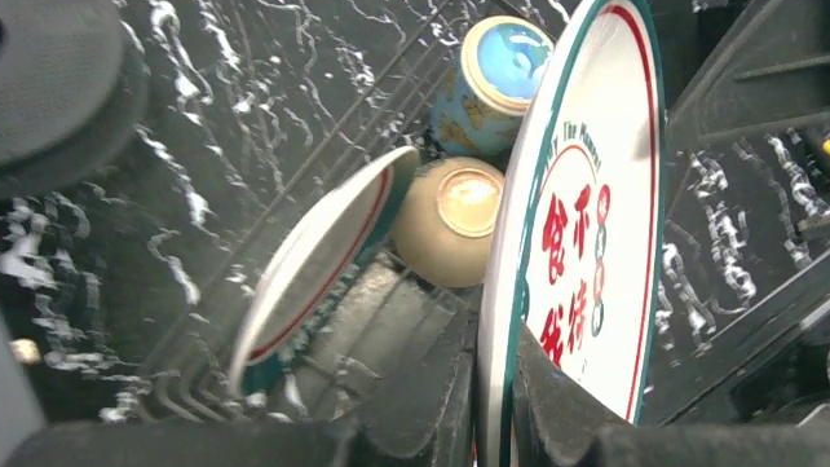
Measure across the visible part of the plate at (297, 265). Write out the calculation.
Real size ~ 16.8 cm
Opposite edges: (228, 388), (400, 148)
Size in the image = sqrt((400 - 228)**2 + (388 - 148)**2) = 295 px
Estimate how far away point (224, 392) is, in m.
0.438
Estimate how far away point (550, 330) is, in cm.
19.2
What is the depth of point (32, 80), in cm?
38.7
